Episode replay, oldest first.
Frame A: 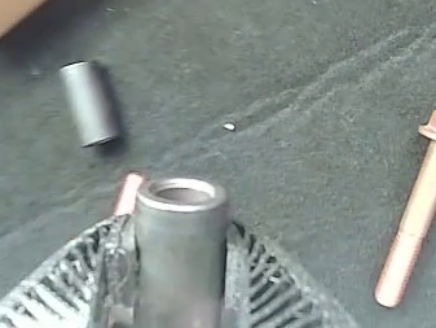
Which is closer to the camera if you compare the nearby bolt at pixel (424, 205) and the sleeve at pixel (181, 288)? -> The sleeve
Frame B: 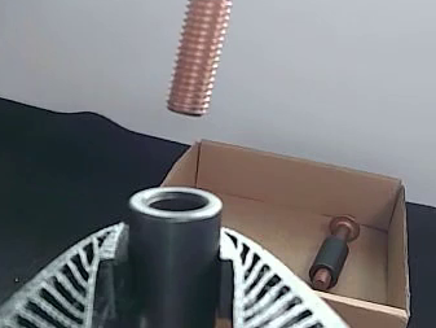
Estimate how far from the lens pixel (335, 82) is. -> Around 46.3 cm
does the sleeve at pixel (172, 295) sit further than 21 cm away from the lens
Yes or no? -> No
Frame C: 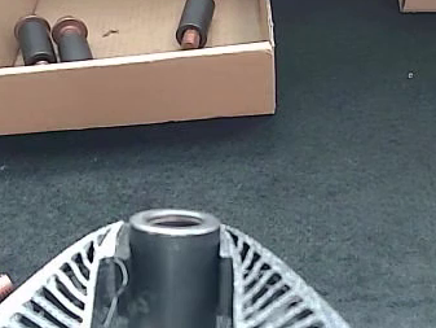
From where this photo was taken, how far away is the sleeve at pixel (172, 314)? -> Around 11.7 cm
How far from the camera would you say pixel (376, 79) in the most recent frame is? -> Around 32.4 cm
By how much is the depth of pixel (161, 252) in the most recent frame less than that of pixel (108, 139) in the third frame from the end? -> 14.2 cm
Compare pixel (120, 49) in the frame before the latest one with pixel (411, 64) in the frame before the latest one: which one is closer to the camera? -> Pixel (411, 64) in the frame before the latest one
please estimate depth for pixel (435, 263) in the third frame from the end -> Around 23.1 cm
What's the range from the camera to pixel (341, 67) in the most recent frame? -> Around 33.3 cm
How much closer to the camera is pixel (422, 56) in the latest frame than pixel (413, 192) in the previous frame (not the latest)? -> 14.5 cm
